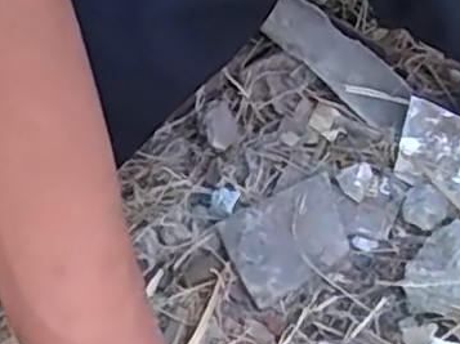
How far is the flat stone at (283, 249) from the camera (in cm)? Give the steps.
Endpoints: (234, 269), (343, 219)
Physical span: about 7.0 cm
Span in pixels = sqrt((343 - 234)^2 + (269 - 219)^2) = 120 px
Focal length: about 750 px
Depth = focal length * physical span / span in pixels = 750 * 7.0 / 120 = 43.8 cm
